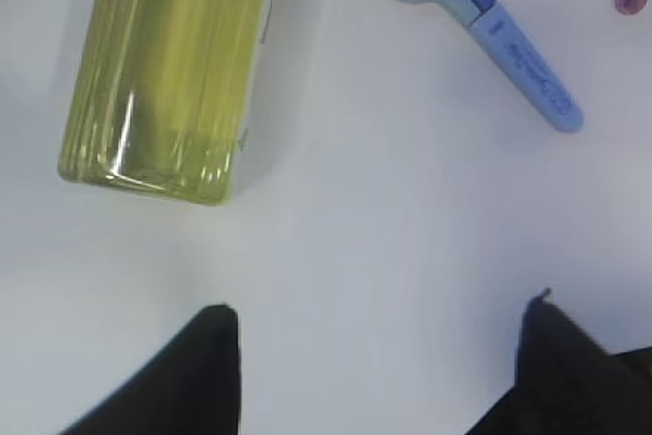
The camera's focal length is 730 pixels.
Prompt: The blue scissors at (478,9) — depth?
Response: 32.4 centimetres.

Prompt: For the next grasp on the bottle at (182,15), shift left or shift right?
Response: Should be left.

Prompt: The blue scissors at (478,9), left of the hand or right of it?
Response: Confirmed: right.

Prompt: In the picture from the camera on the wrist, what's the up/down difference between the blue scissors at (478,9) and the gripper's direction line?
Response: Around 2.0 centimetres up, I think.

Prompt: if the hand moves 7 centimetres straight ahead, does it still fall short of the bottle at (182,15)
Response: yes

